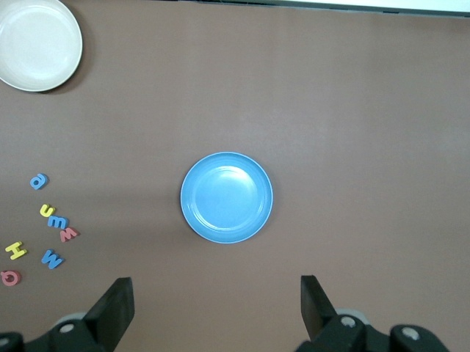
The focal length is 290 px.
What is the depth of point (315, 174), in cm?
63.3
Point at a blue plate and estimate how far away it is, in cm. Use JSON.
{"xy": [225, 190], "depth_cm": 62.4}
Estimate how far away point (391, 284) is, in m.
0.66
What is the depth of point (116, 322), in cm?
12.7
